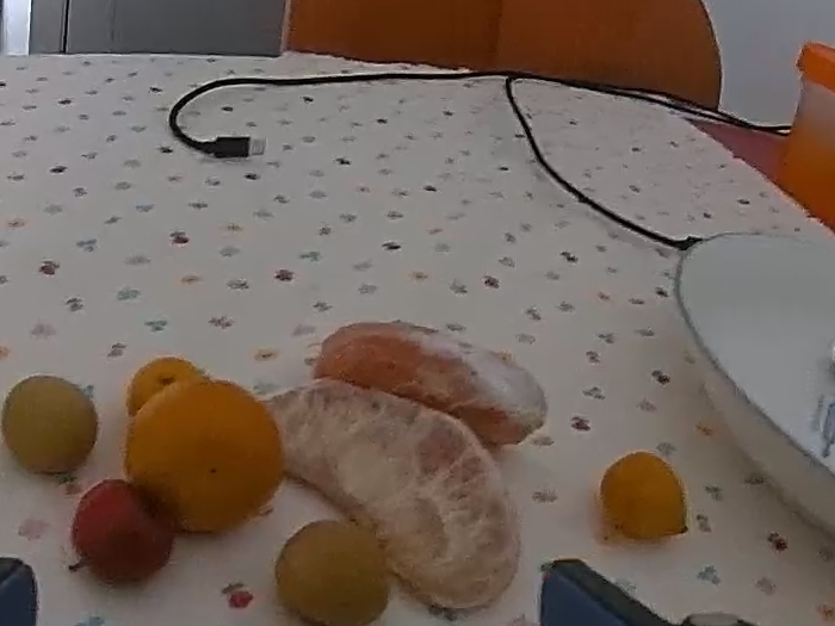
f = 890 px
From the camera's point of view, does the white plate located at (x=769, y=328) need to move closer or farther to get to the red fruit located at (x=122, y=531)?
closer
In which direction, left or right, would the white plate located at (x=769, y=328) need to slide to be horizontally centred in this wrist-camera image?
left
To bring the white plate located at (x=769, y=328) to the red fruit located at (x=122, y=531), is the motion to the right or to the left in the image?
left
